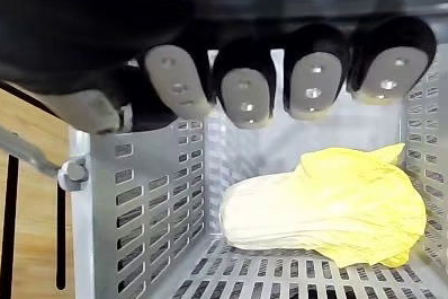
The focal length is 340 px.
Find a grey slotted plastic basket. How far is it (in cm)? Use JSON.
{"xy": [149, 225], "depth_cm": 26.5}
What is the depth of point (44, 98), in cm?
8.0
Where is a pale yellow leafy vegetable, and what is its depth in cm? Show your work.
Pixel: (328, 209)
Edges: (319, 150), (326, 257)
Span in the image = √((326 − 319)² + (257 − 150)²) = 107 px
Real span ≈ 10.0 cm
Depth = focal length × real span / span in the image = 340 × 10.0 / 107 = 31.8 cm
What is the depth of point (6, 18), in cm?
5.3
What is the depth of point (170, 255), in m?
0.294
